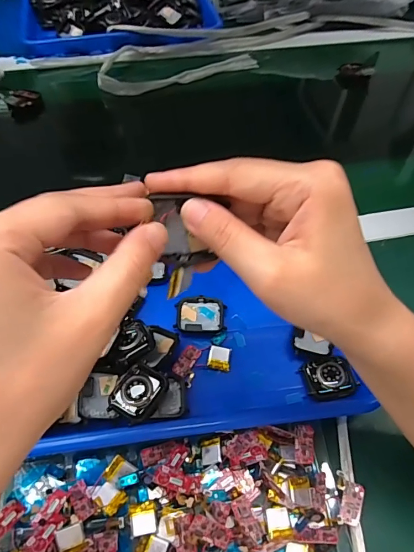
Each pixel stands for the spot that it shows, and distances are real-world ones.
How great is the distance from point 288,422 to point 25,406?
0.237m

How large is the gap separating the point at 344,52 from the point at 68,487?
2.836 ft

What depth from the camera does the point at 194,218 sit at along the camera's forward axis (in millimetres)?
193

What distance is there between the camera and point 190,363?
34.7cm

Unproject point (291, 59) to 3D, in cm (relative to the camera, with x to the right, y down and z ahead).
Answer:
(16.2, -40.9, 78.5)

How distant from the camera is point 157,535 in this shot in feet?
0.910

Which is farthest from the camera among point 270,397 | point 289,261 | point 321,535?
point 270,397

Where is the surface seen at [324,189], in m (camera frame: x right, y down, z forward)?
(0.051, -0.037, 0.174)

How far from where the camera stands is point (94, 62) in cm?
65.7

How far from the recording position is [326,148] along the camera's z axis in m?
1.990

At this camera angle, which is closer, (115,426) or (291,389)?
(115,426)

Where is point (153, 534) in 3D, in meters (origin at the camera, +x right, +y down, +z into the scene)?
(-0.038, 0.186, 0.278)

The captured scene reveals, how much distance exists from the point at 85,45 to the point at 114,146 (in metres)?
0.404

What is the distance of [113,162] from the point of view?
1.093 metres

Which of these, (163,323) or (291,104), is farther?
(291,104)

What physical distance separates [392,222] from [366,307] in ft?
1.136

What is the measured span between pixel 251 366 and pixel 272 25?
2.018ft

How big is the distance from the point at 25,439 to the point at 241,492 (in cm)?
20.8

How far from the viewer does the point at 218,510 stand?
0.282 meters

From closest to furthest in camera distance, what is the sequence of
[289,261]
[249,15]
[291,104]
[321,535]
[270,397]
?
[289,261] < [321,535] < [270,397] < [249,15] < [291,104]

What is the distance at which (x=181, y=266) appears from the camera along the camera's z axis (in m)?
0.215

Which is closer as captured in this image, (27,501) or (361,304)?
(361,304)

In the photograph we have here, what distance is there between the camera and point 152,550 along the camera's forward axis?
0.276 m
